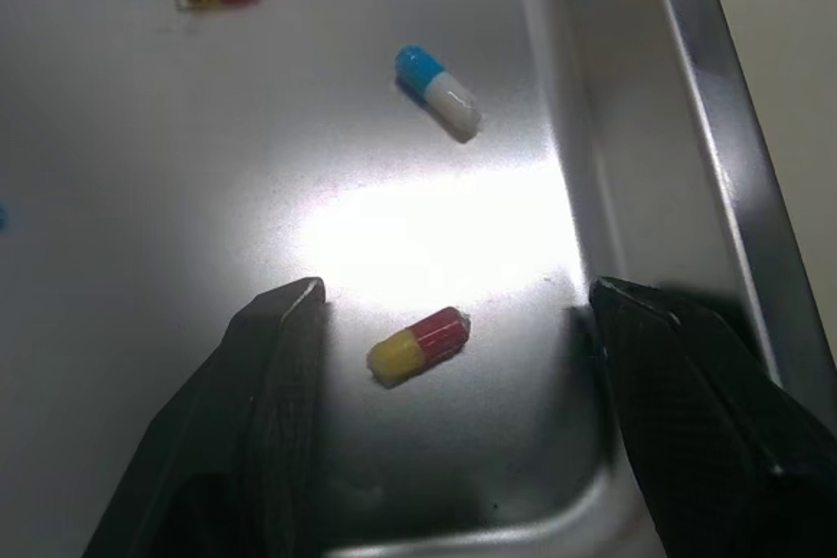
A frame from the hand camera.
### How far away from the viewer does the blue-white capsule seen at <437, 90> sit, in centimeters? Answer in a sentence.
In camera coordinates, the blue-white capsule seen at <437, 90> has a depth of 11.7 centimeters.

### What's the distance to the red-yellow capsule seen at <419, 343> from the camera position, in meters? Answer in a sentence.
From the lens, the red-yellow capsule seen at <419, 343> is about 0.102 meters away.

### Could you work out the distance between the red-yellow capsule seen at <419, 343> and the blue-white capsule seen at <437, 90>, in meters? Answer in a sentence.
The estimated distance from the blue-white capsule seen at <437, 90> to the red-yellow capsule seen at <419, 343> is 0.052 meters.

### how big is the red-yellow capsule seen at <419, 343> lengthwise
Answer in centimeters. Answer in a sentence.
The maximum extent of the red-yellow capsule seen at <419, 343> is roughly 2.0 centimeters.

